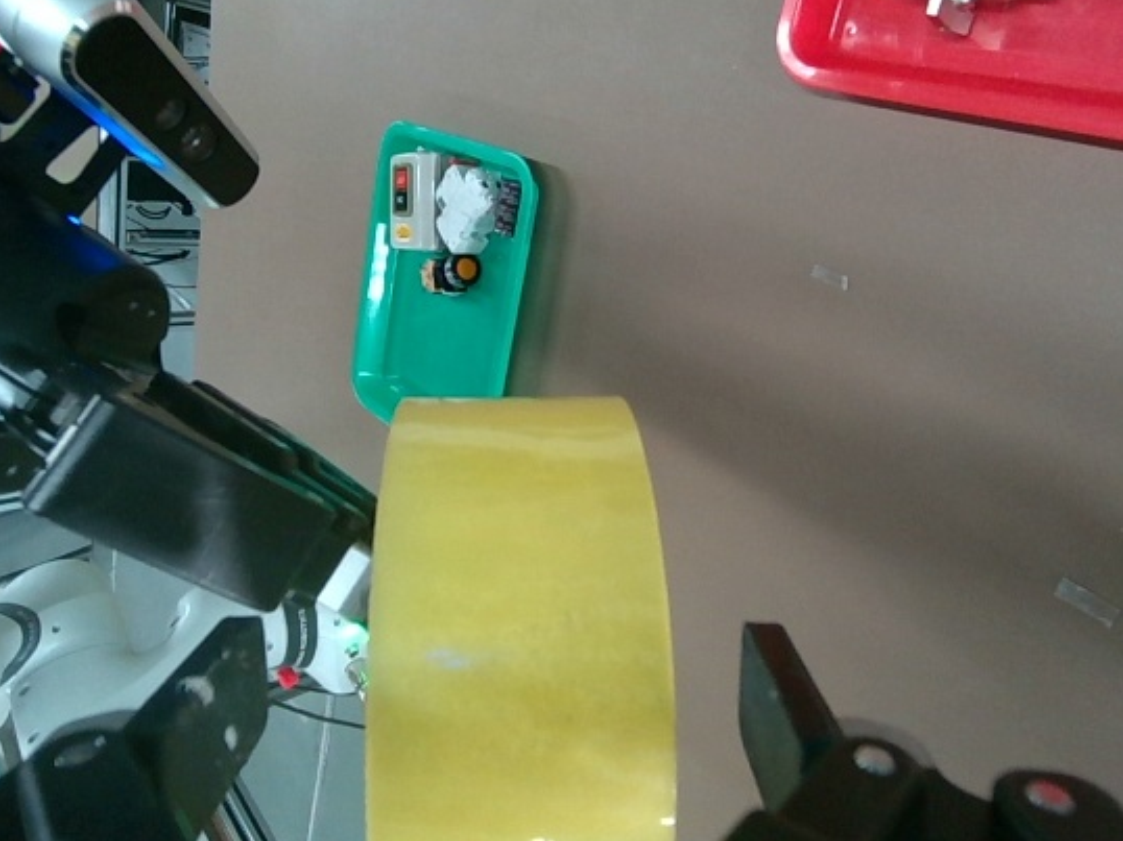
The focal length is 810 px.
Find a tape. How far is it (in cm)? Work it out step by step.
Position in the image: (520, 712)
Opposite edges: (370, 620), (666, 620)
Span in pixels = 666 − 370 = 296 px
Actual span ≈ 5.3 cm
Distance = focal length × actual span / span in pixels = 810 × 5.3 / 296 = 14.5 cm
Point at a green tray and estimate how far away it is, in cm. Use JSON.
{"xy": [426, 343], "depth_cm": 90.2}
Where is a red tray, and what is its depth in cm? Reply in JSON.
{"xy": [1113, 59], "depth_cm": 42.1}
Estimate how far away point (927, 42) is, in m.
0.487
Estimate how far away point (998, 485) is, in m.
0.483
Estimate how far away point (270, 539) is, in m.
0.218
